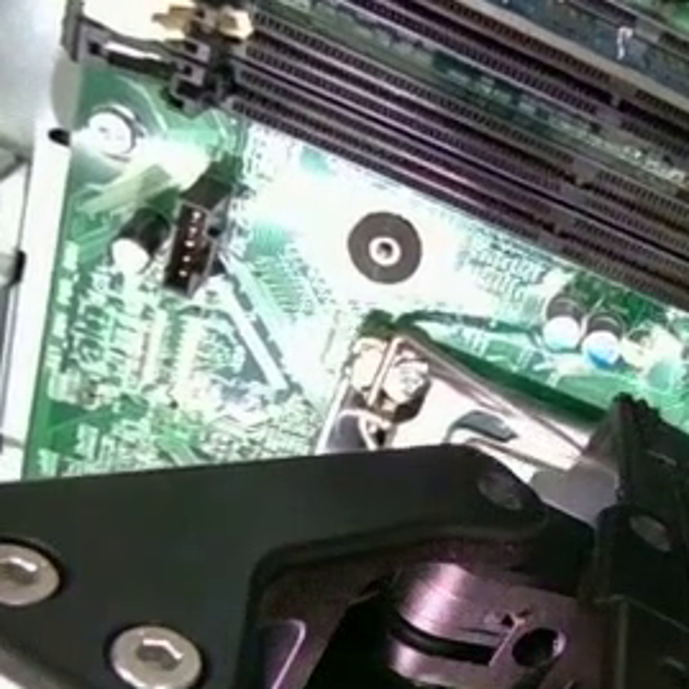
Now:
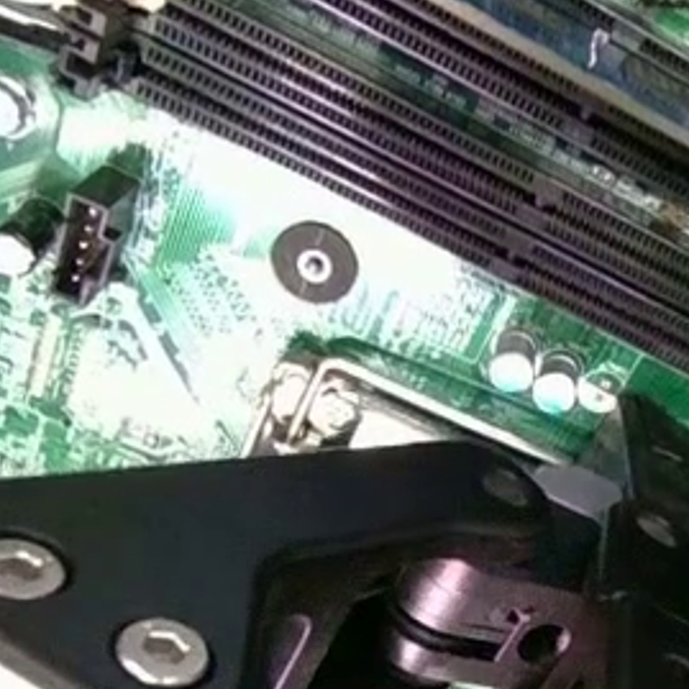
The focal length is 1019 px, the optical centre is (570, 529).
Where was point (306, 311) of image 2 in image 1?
[378, 291]
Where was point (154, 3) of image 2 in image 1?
[245, 32]
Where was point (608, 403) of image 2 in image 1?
[646, 360]
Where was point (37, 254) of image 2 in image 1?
[150, 255]
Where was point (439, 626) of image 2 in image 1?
moved
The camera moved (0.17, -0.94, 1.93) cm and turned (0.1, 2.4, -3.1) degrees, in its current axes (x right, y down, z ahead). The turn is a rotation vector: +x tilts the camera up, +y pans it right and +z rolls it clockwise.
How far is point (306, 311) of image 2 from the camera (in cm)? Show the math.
Match in image 1: (378, 291)
Lens distortion: small
Without the rotation = (378, 291) rotated by (-0.1, -2.4, 3.1) degrees = (347, 280)
Parallax in x = 347 - 306 = 41 px
Pixels from centre = 347 - 570 = -223 px
Depth = (focal length · move right - pixels from centre · move ahead) / parallax = (1019 · 0.17 - (-223) · 1.93) / 41 = (173.23 - (-430.39)) / 41 = 603.62 / 41 = 14.7 cm
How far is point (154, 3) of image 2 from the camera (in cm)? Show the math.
Match in image 1: (245, 32)
Lens distortion: too large to triangulate
Depth ≈ 11.9 cm
